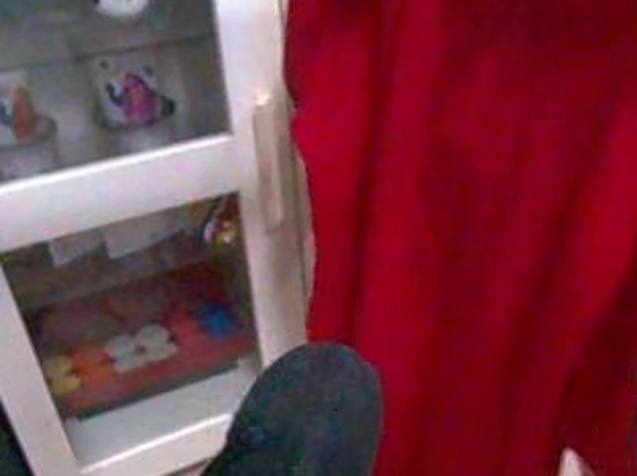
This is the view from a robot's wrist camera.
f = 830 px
(1) How far from the camera would you say the spot at pixel (422, 253) is in inches? Answer in JSON.
Solution: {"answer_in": 19.3}
(2) Guess how far the spot at pixel (51, 123) is from the lens. (in inches) Answer in JSON.
Solution: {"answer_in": 31.6}
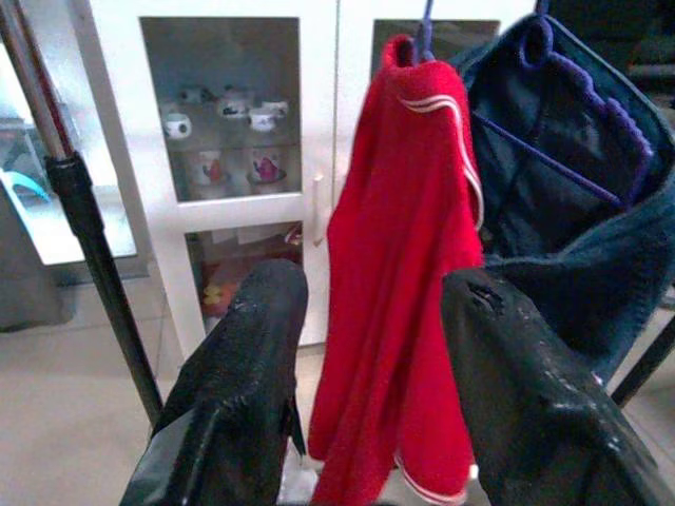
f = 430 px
(3) How far from the camera would you say the spot at pixel (70, 177) is in inches? Answer in JSON.
Solution: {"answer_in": 13.4}
(4) Guess how far the spot at pixel (412, 104) is from the lens. (in inches) Answer in JSON.
Solution: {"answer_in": 11.2}
